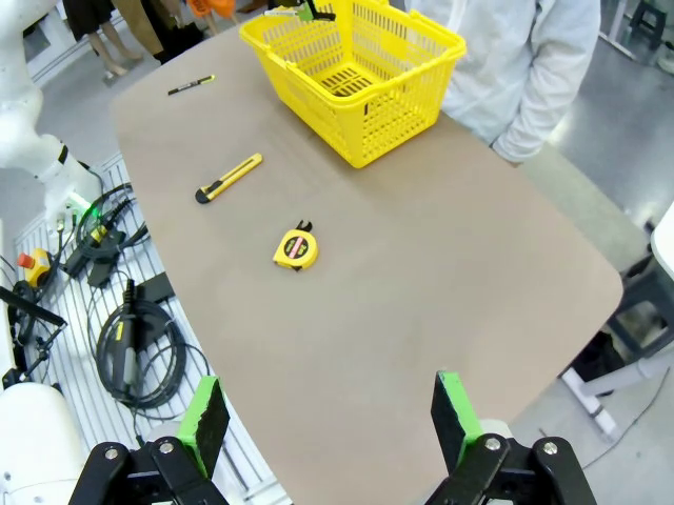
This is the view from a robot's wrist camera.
Can you see whether the spot at pixel column 585, row 364 or the spot at pixel column 425, row 233 is farther from the camera?
[A] the spot at pixel column 425, row 233
[B] the spot at pixel column 585, row 364

[B]

how far away is the spot at pixel column 443, row 156 from the camera in this shot
[A] 24.4 inches
[B] 77.9 inches
[C] 43.6 inches
[D] 139.2 inches

[A]

what is distance of the spot at pixel column 360, row 328 to the camera
[A] 86.1 inches
[B] 21.6 inches
[C] 34.2 inches
[D] 54.3 inches

[B]

Is the gap between the camera and the spot at pixel column 331, row 461 smaller than 40 inches?
[A] Yes
[B] No

[A]

Estimate the distance that separates the spot at pixel column 443, row 156 and the spot at pixel column 331, row 461.
[A] 39.1 inches
[B] 20.2 inches

[B]

In the actual world, the spot at pixel column 585, row 364 is how far from the spot at pixel column 360, row 328?
[A] 44.0 inches
[B] 20.4 inches
[C] 30.0 inches

[A]

does the spot at pixel column 392, row 356 sit further than 37 inches away from the lens
[A] No
[B] Yes

[A]

What's the camera depth reading for the spot at pixel column 424, row 422?
[A] 38.8 inches
[B] 18.3 inches

[B]

